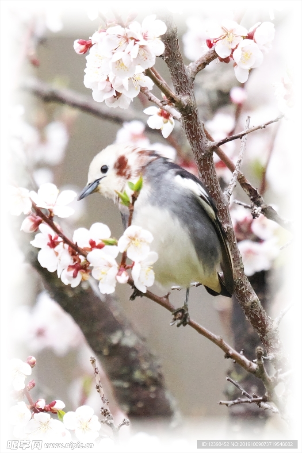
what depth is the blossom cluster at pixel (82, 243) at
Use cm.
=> Close to 42.9 centimetres.
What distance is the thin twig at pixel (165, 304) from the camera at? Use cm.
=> Around 45.5 centimetres.
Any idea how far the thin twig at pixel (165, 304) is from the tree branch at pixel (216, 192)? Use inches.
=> Roughly 3.9 inches in a straight line.
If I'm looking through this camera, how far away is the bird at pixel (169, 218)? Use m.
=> Estimated at 0.498 metres.
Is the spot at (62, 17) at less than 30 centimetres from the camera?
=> no
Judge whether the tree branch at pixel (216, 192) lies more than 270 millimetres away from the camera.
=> yes
